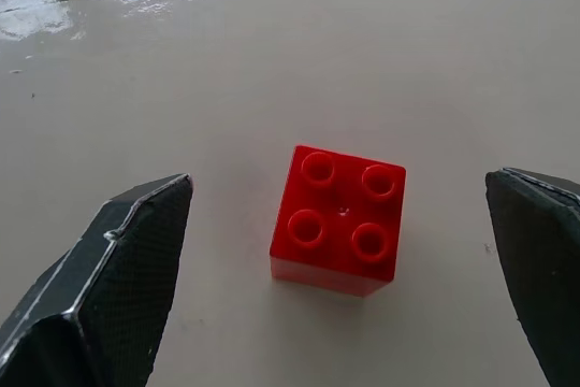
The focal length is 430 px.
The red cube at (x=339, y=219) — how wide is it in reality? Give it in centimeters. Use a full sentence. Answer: For the red cube at (x=339, y=219), the width is 3.1 centimeters.
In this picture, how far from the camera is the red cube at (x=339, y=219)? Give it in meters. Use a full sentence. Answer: Looking through the camera, the red cube at (x=339, y=219) is about 0.108 meters away.
